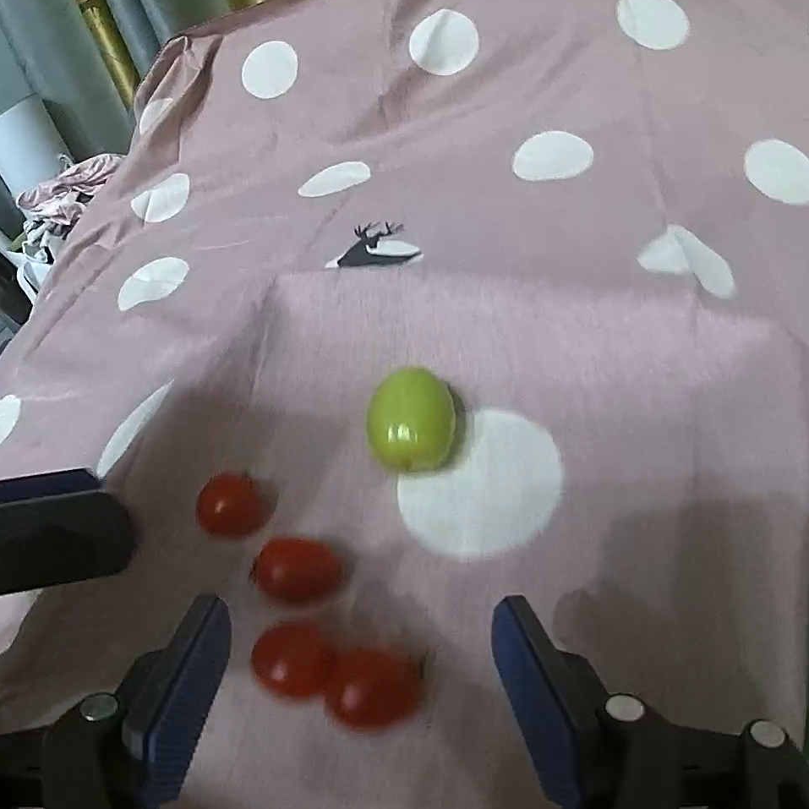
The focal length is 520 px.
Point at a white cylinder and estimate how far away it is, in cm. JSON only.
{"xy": [23, 140], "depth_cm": 73.8}
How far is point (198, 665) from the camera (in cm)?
9.1
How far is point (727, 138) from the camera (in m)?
0.28
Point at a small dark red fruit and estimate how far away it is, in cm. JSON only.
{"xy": [290, 659], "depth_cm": 16.3}
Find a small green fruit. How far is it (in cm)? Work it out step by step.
Position in the image: (412, 415)
Edge pixels: (411, 367), (411, 471)
Size in pixels = 471 - 367 = 104 px
Real size ≈ 4.3 cm
Distance = focal length · real size / size in pixels = 520 · 4.3 / 104 = 21.5 cm
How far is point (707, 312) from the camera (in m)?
0.19
